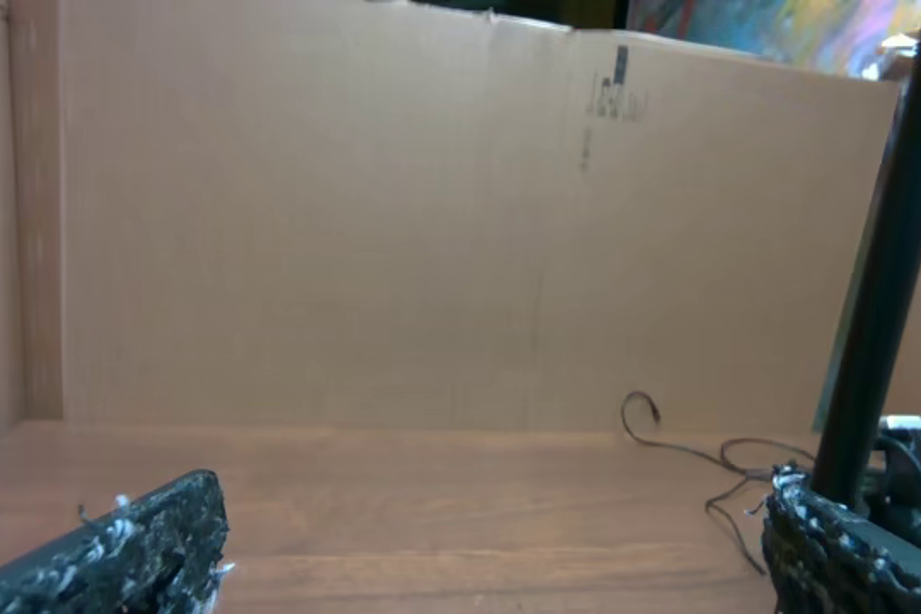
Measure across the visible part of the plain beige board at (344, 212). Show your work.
Actual size ≈ 148.3 cm
Opposite edges: (61, 207), (861, 223)
Apparent size = √((861 − 61)² + (223 − 207)²) = 800 px
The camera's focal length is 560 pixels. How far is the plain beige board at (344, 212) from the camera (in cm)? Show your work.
Depth = focal length × actual size ÷ apparent size = 560 × 148.3 ÷ 800 = 103.8 cm
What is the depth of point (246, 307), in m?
0.97
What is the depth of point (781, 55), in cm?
154.1
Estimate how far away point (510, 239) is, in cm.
103.0
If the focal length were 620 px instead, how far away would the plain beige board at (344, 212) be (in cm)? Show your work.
Depth = focal length × actual size ÷ apparent size = 620 × 148.3 ÷ 800 = 114.9 cm
